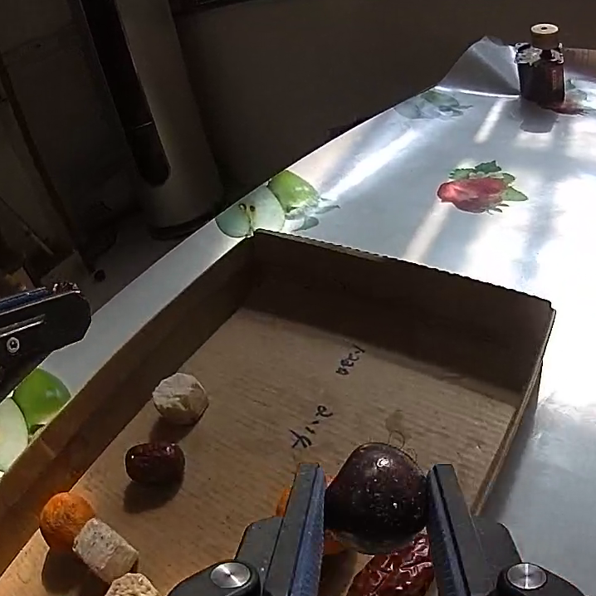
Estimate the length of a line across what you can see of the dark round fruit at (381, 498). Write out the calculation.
Actual size ≈ 2.5 cm
Opposite edges: (348, 545), (410, 458)
Apparent size = √((410 - 348)² + (545 - 458)²) = 107 px
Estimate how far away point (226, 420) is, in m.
0.262
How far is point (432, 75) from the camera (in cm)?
128.8
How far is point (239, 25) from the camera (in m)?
1.486
